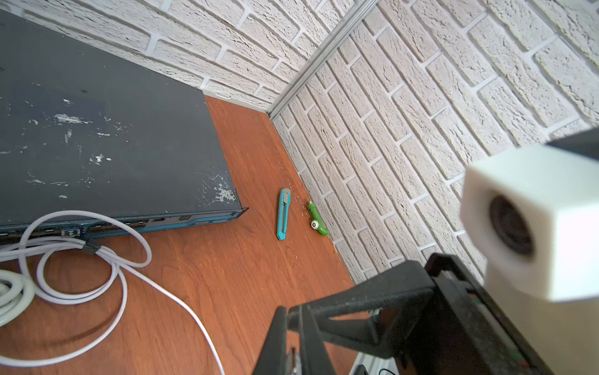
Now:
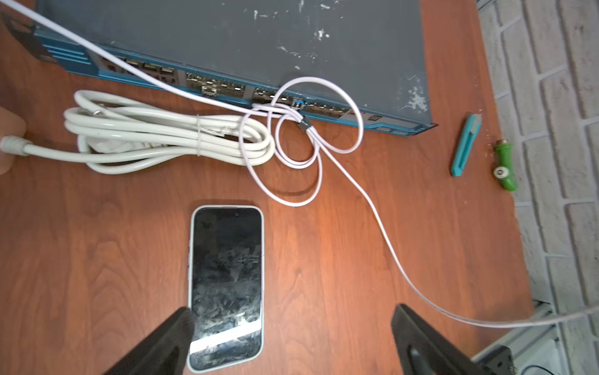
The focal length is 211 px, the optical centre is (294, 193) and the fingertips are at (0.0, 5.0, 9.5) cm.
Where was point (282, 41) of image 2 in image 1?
[37, 173]
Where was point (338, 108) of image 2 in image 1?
[135, 221]
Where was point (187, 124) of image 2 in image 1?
out of view
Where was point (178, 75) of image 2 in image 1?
out of view
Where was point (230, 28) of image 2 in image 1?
out of view
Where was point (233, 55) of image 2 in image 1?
out of view
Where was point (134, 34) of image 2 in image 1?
out of view
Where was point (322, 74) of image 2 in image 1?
[100, 197]
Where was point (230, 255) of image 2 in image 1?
out of view
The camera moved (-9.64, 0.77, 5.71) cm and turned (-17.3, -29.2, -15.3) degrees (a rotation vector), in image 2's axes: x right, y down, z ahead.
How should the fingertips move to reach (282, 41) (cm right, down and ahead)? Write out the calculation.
Same point in image 1: (37, 173)
Lens distortion: small
Without the rotation = (37, 173) rotated by (17.3, 29.2, 15.3) degrees = (216, 82)
Parallax in x = 216 − 282 = -66 px
Pixels from centre = 216 − 294 = -78 px
Depth = (focal length × move right − pixels from centre × move ahead) / parallax = (211 × (-9.64) − (-78) × 5.71) / (-66) = (-2034.04 − (-445.38)) / (-66) = -1588.66 / (-66) = 24.1 cm
Right of the camera ≈ -1.4 cm
Down from the camera ≈ -16.3 cm
Offset = (right, down, depth) − fingertips = (-1.4, -16.3, 24.1) − (0.0, 5.0, 9.5) = (-1.4, -21.3, 14.6) cm
Between the fingers? no
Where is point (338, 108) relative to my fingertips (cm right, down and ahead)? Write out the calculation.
Same point in image 1: (135, 221)
Lens distortion: small
Without the rotation = (135, 221) rotated by (17.3, 29.2, 15.3) degrees = (269, 134)
Parallax in x = 269 − 338 = -69 px
Pixels from centre = 269 − 294 = -25 px
Depth = (focal length × move right − pixels from centre × move ahead) / parallax = (211 × (-9.64) − (-25) × 5.71) / (-69) = (-2034.04 − (-142.75)) / (-69) = -1891.29 / (-69) = 27.4 cm
Right of the camera ≈ 5.6 cm
Down from the camera ≈ -10.3 cm
Offset = (right, down, depth) − fingertips = (5.6, -10.3, 27.4) − (0.0, 5.0, 9.5) = (5.6, -15.3, 17.9) cm
Between the fingers? no
